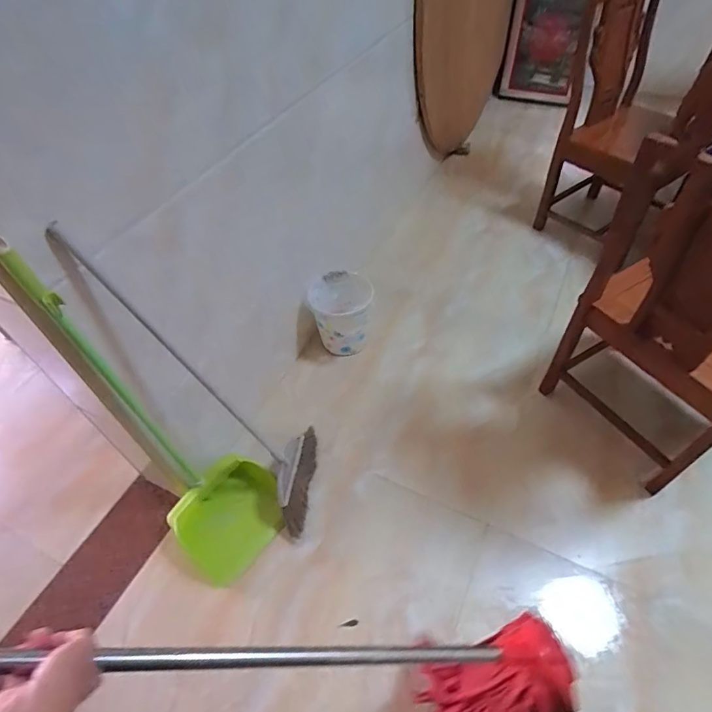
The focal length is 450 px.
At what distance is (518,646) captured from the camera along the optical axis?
2.187 ft

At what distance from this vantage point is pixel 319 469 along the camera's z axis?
1.379m

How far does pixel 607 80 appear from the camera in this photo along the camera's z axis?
1.729 m

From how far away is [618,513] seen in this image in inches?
49.88

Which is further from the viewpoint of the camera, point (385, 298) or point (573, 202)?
point (573, 202)

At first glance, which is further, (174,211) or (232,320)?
(232,320)

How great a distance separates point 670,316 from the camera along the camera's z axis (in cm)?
102.7

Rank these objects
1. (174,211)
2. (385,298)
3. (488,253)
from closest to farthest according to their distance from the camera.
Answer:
(174,211)
(385,298)
(488,253)

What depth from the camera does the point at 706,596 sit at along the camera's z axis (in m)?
1.109

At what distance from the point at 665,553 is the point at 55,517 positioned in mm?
1708

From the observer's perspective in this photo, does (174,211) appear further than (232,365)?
No

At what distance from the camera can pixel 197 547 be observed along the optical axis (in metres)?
1.212

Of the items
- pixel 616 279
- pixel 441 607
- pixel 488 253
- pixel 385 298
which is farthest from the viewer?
pixel 488 253

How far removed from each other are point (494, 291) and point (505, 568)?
110.7 centimetres

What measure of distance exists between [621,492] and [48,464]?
5.799 ft

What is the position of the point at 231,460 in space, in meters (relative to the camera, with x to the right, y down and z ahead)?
(-0.364, 0.305, 1.313)

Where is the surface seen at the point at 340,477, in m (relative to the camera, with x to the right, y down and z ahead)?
(-0.047, 0.369, 1.368)

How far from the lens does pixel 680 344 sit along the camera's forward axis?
105.1 cm

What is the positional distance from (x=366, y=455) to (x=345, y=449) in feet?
0.225

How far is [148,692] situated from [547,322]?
1.653 metres

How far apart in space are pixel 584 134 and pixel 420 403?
4.306 feet

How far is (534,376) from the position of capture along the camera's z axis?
1493 millimetres

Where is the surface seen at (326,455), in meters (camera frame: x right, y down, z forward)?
(-0.093, 0.312, 1.408)
